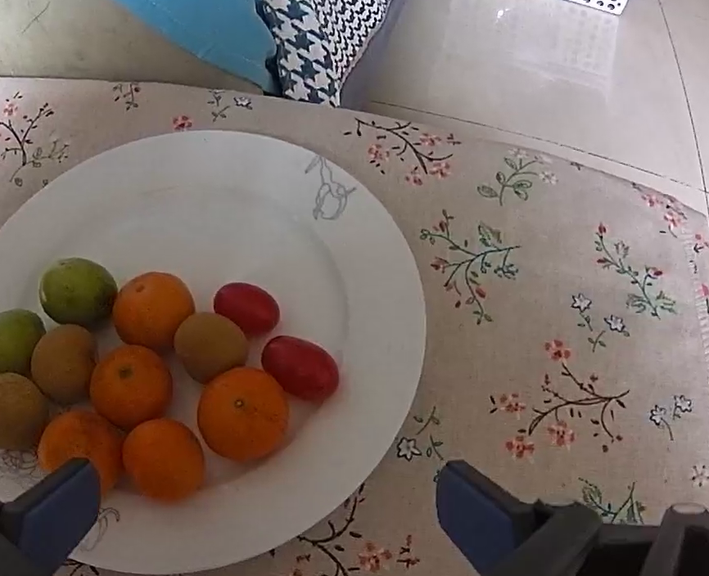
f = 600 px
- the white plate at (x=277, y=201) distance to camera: 27.2 centimetres.
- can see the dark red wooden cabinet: N.
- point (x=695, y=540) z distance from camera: 7.8 centimetres.
